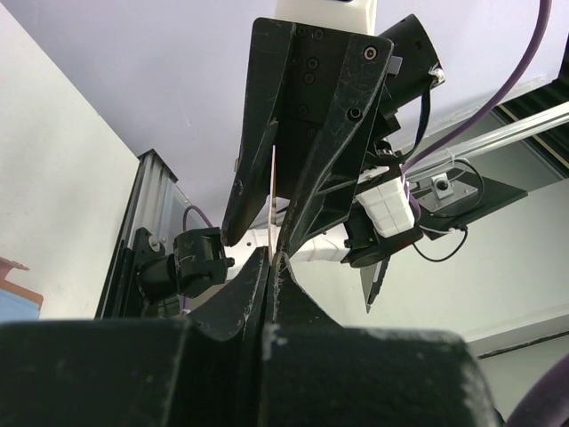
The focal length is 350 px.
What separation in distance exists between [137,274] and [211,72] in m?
0.38

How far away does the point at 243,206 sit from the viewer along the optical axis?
0.16m

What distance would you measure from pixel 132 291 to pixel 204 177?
1.205 ft

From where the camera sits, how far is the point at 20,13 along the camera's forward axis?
0.52m

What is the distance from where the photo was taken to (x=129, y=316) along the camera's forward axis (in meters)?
0.48

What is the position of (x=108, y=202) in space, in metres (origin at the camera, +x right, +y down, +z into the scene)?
(-0.269, -0.023, 0.538)

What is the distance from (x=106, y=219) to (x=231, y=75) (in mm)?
338

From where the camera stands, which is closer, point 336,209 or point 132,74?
point 336,209

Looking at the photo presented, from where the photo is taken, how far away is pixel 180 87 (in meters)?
0.64

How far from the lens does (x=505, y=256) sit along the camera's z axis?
2217 mm

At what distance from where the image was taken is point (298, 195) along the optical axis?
16.1 centimetres

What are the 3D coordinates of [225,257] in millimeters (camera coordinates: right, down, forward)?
(-80, 56, 489)

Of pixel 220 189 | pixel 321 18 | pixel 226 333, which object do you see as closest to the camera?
pixel 226 333

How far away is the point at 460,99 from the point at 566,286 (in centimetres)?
186.7

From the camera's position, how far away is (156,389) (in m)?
0.03

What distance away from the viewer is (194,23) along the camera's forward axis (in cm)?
56.7

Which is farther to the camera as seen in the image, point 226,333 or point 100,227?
point 100,227
